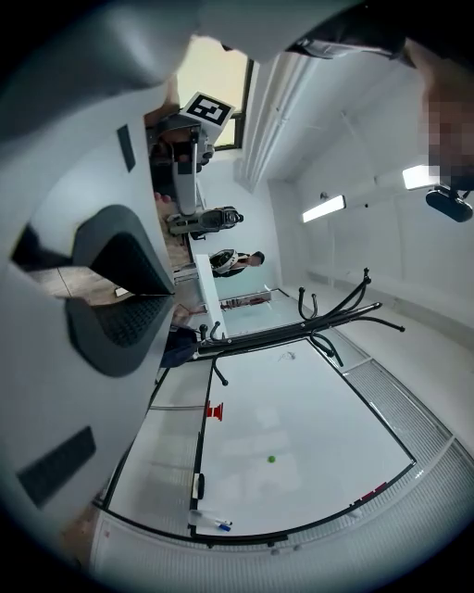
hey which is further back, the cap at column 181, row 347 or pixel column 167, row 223 Pixel column 167, row 223
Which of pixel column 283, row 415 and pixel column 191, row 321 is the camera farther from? Pixel column 191, row 321
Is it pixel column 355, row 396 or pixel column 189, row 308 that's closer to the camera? Pixel column 355, row 396
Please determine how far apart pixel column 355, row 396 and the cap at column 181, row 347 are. Roughly 0.93 metres
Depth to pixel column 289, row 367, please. Roughly 0.93 metres
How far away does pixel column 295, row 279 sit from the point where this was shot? Roughly 3.93 metres
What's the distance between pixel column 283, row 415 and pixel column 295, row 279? Roughly 3.80 metres
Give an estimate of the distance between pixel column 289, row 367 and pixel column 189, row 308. Roughly 2.54 metres
